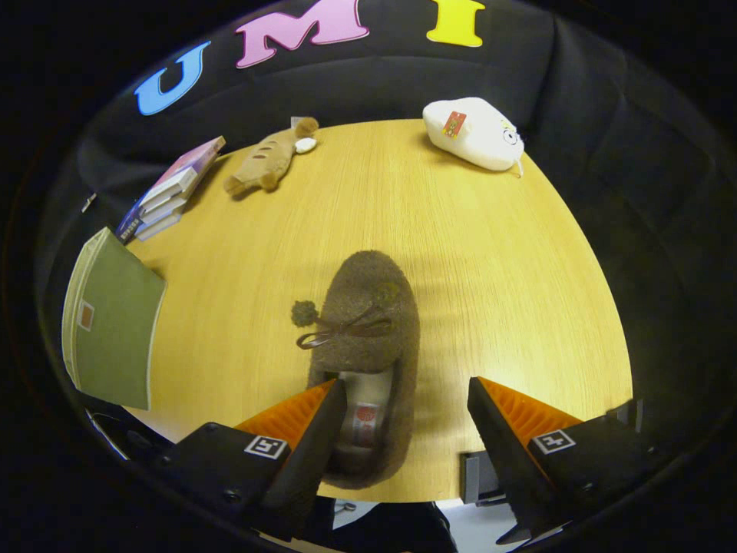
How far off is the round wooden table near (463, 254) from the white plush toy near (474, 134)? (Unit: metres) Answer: 0.221
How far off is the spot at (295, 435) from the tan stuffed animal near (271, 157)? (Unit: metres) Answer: 0.474
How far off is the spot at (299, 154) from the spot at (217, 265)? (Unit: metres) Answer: 0.336
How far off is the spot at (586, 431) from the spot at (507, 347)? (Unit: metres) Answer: 0.160
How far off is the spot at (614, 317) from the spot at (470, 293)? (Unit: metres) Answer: 0.191
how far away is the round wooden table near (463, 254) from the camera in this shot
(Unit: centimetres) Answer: 26.6
